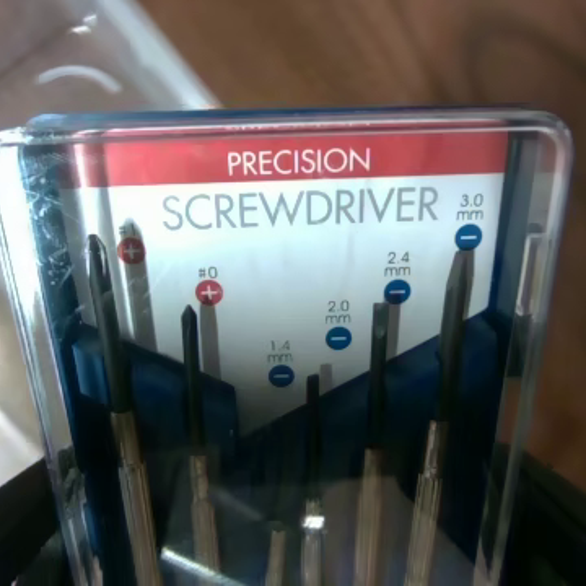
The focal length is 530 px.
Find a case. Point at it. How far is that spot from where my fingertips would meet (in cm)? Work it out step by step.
Where the fingertips would meet: pixel (280, 484), depth: about 9.5 cm
Case: pixel (277, 266), depth: about 7.0 cm
Forward = object depth - fingertip depth = 7.0 - 9.5 = -2.5 cm
Right of the fingertips: about 0.0 cm
Down from the fingertips: about -3.8 cm
Straight-line distance = sqrt(forward^2 + right^2 + down^2) = sqrt((-2.5)^2 + 0.0^2 + (-3.8)^2) = 4.5 cm
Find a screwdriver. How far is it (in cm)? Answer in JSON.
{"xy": [114, 357], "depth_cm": 7.2}
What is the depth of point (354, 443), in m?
0.073
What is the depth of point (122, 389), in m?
0.073
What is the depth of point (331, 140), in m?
0.064
